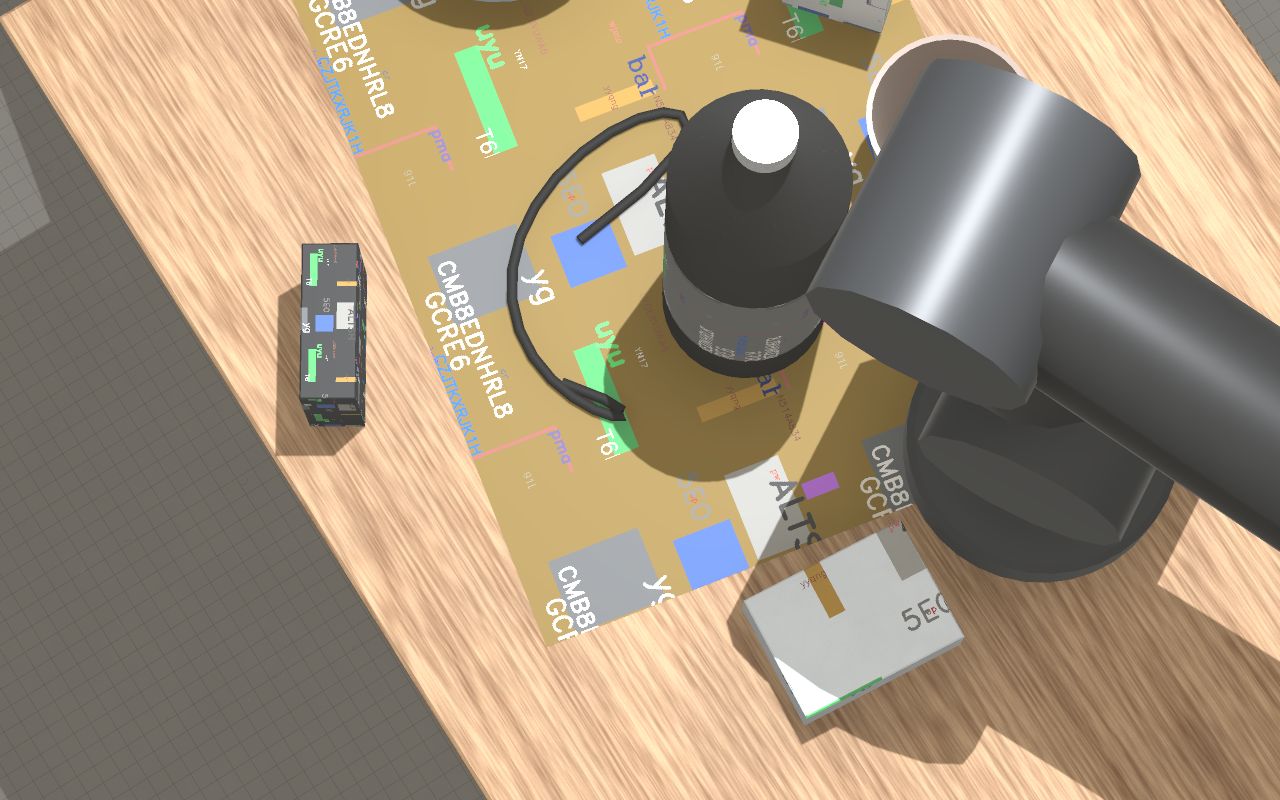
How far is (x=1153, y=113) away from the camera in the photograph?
2024mm

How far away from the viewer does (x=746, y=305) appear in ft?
6.03

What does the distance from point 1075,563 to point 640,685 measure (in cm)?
23.4

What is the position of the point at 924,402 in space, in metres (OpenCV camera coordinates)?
(0.147, 0.001, 1.954)

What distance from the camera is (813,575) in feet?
6.37

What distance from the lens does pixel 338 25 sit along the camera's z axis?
2.03 m

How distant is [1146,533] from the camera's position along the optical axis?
197.5 centimetres

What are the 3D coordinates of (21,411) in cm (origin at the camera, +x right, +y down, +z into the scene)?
(-45.7, 0.9, 278.7)

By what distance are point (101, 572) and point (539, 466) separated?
0.86m

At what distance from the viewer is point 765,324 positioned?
6.152 ft

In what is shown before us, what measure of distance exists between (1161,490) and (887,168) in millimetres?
363

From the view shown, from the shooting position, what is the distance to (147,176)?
6.612 feet

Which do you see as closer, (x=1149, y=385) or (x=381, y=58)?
(x=1149, y=385)

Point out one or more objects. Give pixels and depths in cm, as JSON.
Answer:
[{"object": "box", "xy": [852, 622], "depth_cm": 193.5}]

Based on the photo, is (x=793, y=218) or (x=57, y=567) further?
(x=57, y=567)

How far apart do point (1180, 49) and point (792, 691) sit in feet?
1.35

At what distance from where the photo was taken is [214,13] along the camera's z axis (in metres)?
2.04

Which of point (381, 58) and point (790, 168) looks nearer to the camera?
point (790, 168)
